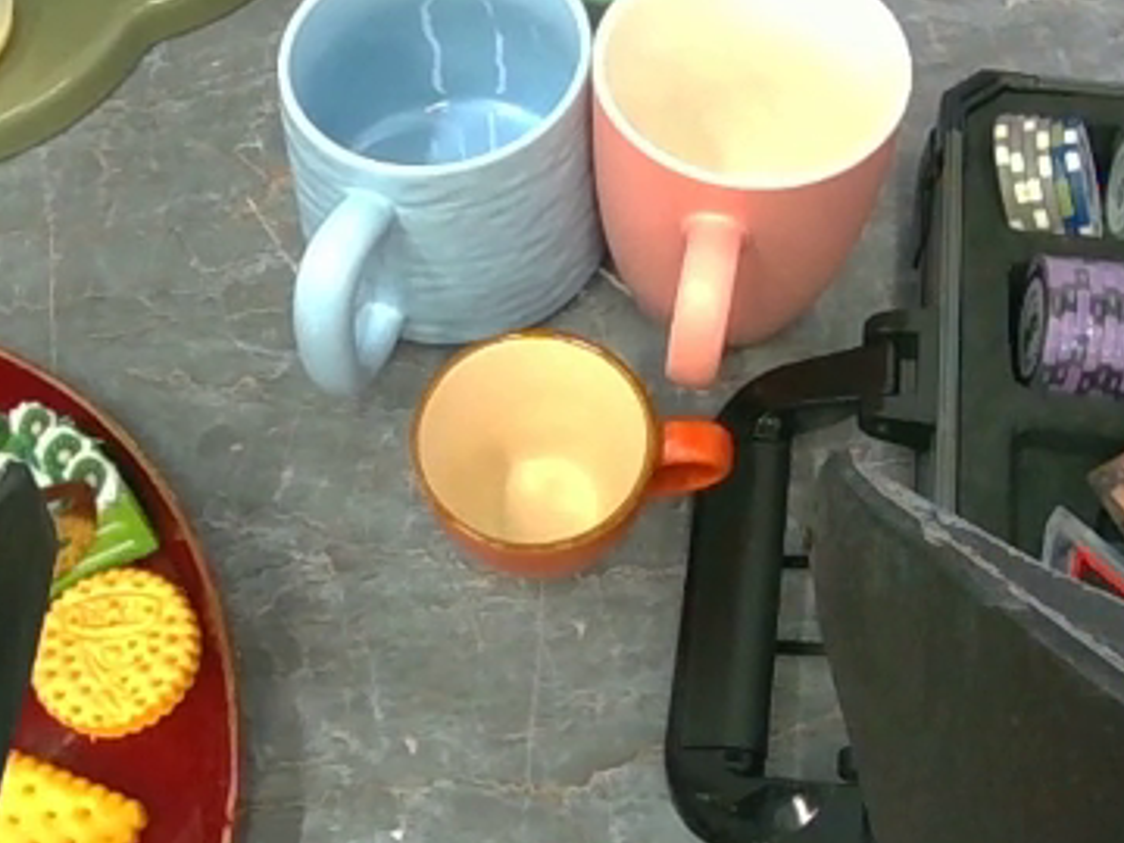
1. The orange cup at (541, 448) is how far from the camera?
From the viewpoint of this photo, the orange cup at (541, 448) is 35.8 cm away.
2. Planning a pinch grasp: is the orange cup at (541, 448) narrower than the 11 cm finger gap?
Yep.
